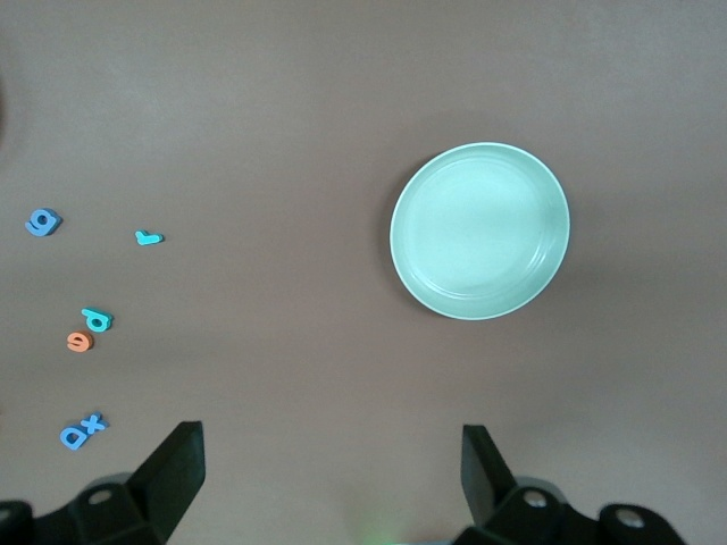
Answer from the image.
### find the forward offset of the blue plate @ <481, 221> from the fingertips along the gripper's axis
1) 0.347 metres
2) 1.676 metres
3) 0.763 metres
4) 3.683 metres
1) 0.347 metres

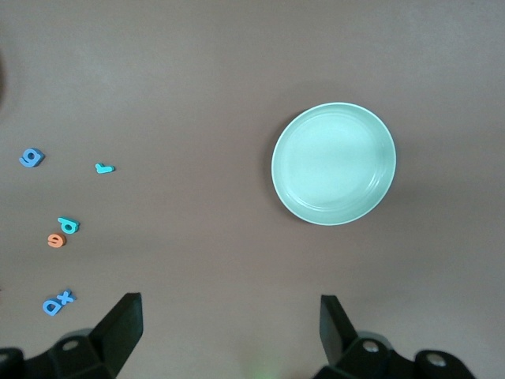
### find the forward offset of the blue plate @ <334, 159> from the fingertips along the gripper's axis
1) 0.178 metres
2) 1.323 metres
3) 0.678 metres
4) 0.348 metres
4) 0.348 metres

